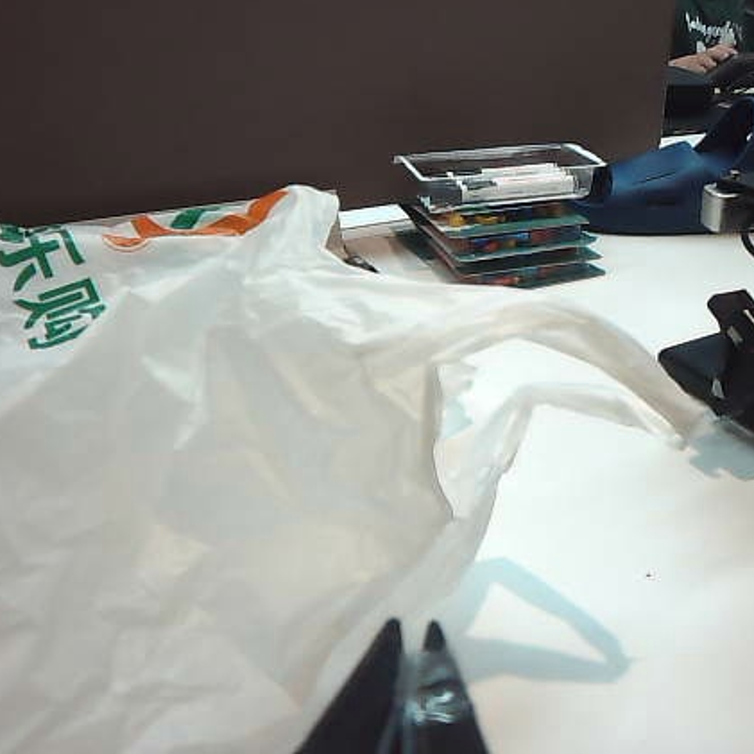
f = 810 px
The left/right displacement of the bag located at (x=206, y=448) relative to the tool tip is eight centimetres left.
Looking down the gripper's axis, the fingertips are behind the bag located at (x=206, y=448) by fourteen centimetres.
